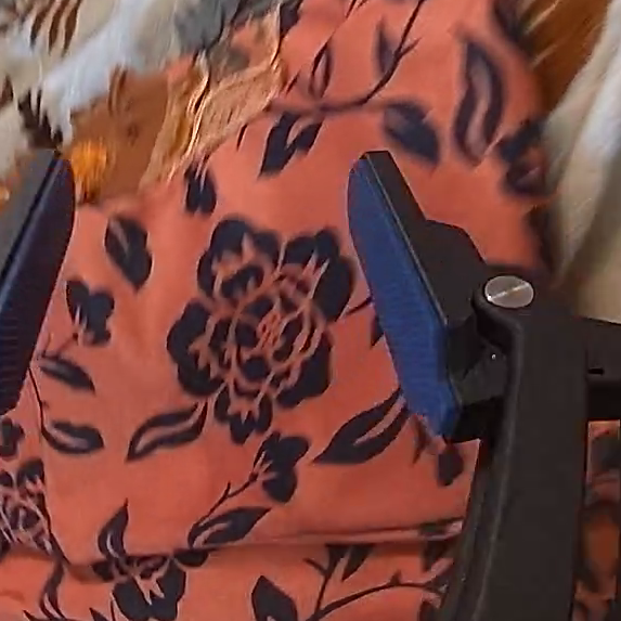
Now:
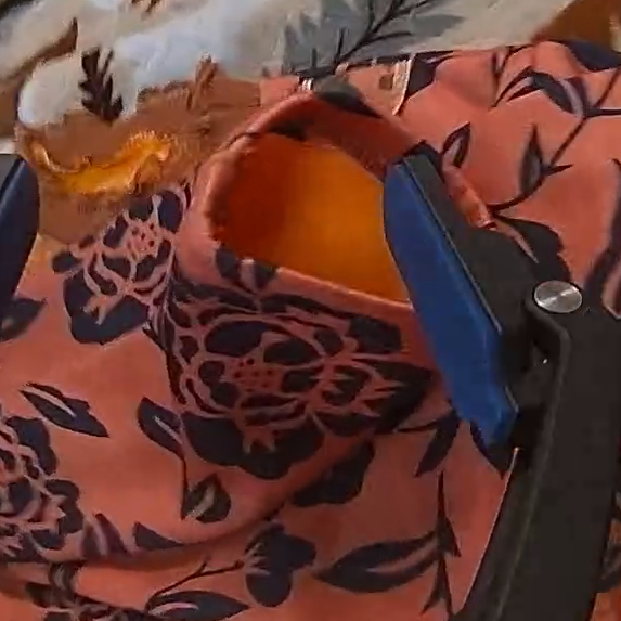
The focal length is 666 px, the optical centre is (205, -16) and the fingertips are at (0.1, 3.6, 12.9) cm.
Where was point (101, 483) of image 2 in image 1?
[86, 477]
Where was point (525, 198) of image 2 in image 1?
[384, 84]
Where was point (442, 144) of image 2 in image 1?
[312, 67]
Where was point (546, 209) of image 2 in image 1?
[404, 85]
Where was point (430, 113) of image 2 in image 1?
[300, 45]
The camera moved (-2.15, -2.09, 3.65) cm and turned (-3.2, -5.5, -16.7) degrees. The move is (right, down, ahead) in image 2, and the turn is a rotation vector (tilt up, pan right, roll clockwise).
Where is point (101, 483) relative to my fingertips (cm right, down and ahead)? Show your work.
Same point in image 1: (86, 477)
Lens distortion: too large to triangulate
Depth by eye ≈ 15.9 cm
Right of the camera ≈ -3.2 cm
Down from the camera ≈ 15.2 cm
From the fingertips = (right, down, depth) − fingertips = (-3.2, 15.2, 15.9) − (0.1, 3.6, 12.9) = (-3.3, 11.6, 3.0) cm
Between the fingers? no
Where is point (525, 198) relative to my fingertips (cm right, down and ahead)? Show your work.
Same point in image 1: (384, 84)
Lens distortion: too large to triangulate
Depth by eye ≈ 16.1 cm
Right of the camera ≈ 8.8 cm
Down from the camera ≈ 5.9 cm
From the fingertips = (right, down, depth) − fingertips = (8.8, 5.9, 16.1) − (0.1, 3.6, 12.9) = (8.7, 2.3, 3.2) cm
Between the fingers? no
